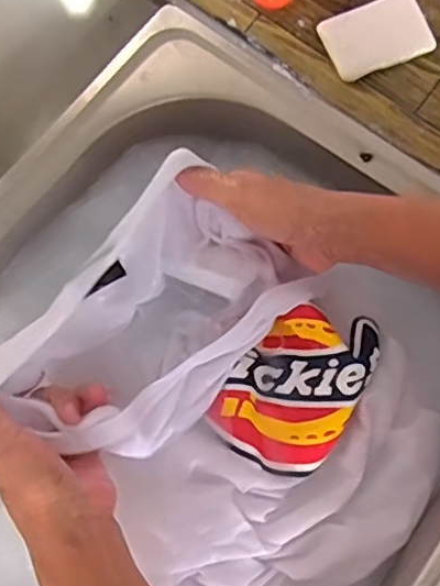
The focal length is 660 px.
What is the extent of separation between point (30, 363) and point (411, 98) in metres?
0.323

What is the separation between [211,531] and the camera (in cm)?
43.0

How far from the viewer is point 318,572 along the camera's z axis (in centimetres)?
42.2

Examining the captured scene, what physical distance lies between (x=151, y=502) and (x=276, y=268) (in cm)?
18.5

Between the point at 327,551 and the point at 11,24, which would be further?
the point at 11,24

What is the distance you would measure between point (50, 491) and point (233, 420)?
0.133 m

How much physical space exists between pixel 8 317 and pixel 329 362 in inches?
9.15

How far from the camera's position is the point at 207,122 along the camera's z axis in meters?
0.503

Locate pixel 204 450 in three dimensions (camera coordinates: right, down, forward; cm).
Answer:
(-1.0, 10.7, 44.7)

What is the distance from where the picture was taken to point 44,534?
1.182 feet

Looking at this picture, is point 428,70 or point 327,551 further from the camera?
point 428,70

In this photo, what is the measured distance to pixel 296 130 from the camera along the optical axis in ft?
1.551

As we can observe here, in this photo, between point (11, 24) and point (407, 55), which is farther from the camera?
point (11, 24)

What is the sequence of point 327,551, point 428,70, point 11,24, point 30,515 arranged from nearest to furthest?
1. point 30,515
2. point 327,551
3. point 428,70
4. point 11,24

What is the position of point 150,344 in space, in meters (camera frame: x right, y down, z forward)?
(-0.051, 0.038, 0.486)

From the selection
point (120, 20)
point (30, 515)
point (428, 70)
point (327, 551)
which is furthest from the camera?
point (120, 20)

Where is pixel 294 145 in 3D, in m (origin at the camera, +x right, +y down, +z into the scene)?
(0.056, -0.109, 0.487)

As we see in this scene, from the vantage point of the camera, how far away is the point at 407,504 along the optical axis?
43.3cm

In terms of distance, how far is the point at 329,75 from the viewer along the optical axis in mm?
477

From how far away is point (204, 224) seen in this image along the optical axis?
1.492 feet

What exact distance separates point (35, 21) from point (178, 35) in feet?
0.429

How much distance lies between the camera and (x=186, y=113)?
0.499 meters

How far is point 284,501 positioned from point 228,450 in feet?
0.168
